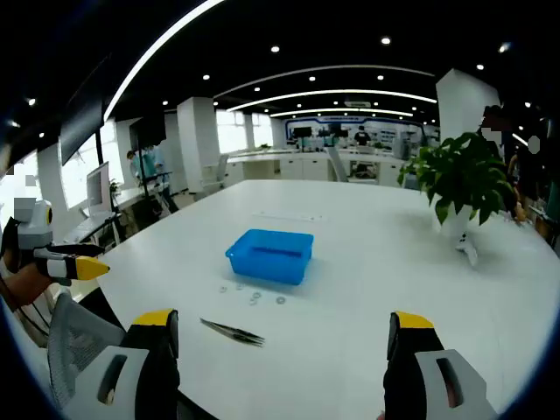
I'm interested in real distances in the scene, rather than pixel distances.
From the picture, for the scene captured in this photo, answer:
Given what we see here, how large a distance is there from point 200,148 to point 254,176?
56.33 inches

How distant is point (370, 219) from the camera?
0.58m

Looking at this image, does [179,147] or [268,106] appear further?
[268,106]

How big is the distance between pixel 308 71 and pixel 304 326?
4085 millimetres

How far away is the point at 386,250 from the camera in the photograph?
16.07 inches

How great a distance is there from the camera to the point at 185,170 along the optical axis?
3785 mm

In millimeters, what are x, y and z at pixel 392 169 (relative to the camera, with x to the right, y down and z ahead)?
(1510, -737, 2149)

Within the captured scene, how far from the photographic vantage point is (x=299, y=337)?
0.774 feet

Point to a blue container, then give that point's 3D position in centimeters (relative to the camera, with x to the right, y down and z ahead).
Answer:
(269,254), at (-3.0, 7.4, 43.1)

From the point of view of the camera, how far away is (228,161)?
10.549 ft

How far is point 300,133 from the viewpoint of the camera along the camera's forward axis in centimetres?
484.1

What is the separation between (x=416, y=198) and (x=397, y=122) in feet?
17.08

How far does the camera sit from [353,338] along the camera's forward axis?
0.22 metres

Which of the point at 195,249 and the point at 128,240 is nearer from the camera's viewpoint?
the point at 195,249

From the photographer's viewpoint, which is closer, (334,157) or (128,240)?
(128,240)

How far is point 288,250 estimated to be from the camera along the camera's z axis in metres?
0.43

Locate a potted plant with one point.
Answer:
(459, 187)

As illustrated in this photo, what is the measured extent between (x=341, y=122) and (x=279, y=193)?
16.886 feet

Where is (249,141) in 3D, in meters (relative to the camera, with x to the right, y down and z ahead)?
(-1.036, -2.577, 5.390)
